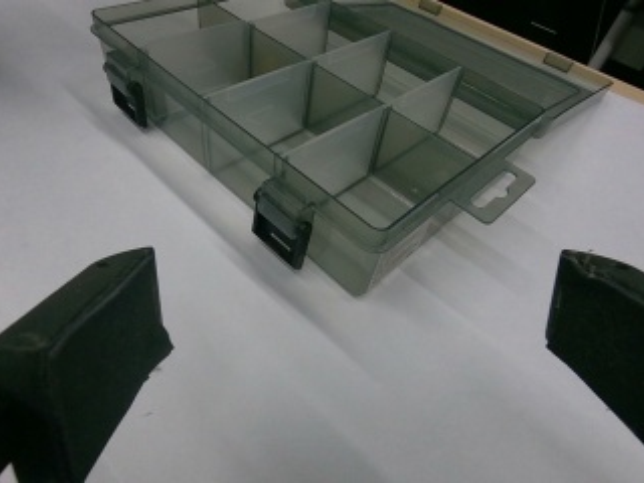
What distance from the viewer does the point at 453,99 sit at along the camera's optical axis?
0.796 ft

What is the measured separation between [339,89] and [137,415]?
0.531 feet

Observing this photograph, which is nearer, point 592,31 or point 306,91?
point 306,91

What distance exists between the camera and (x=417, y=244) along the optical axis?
0.187 m

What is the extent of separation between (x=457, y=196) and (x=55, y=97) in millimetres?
219

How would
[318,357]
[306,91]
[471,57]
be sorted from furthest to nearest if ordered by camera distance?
[471,57] > [306,91] > [318,357]

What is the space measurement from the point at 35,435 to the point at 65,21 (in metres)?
0.324

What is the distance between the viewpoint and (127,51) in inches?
7.94

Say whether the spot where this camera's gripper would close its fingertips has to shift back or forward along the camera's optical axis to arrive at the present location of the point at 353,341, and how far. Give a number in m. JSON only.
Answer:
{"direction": "forward", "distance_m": 0.050}

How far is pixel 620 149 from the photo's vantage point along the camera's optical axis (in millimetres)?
274

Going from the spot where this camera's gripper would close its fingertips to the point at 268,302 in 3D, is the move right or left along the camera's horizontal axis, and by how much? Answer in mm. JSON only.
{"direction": "left", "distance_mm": 28}

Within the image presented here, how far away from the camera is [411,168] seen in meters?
0.204

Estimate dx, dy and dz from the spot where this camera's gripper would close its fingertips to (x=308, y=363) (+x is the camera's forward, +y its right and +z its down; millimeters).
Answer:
(42, -12, 37)

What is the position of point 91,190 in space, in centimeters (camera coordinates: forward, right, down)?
(19.5, -10.4, -2.3)

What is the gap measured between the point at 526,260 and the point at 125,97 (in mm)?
210

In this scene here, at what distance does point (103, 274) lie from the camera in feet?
0.256

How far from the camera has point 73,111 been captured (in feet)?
0.756

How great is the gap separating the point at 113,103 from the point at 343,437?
0.210 m

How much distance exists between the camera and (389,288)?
181 millimetres

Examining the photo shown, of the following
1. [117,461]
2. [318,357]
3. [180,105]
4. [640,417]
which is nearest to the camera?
[640,417]

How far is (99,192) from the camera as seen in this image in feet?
0.639

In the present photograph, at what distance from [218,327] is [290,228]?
0.045m

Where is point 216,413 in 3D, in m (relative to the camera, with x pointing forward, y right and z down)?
(0.139, -0.034, 0.055)

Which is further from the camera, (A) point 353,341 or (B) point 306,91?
(B) point 306,91

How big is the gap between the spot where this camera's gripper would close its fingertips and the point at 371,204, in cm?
10.2

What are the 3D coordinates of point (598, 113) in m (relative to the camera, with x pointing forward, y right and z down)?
(0.301, 0.191, -0.088)

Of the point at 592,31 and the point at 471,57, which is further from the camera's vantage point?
the point at 592,31
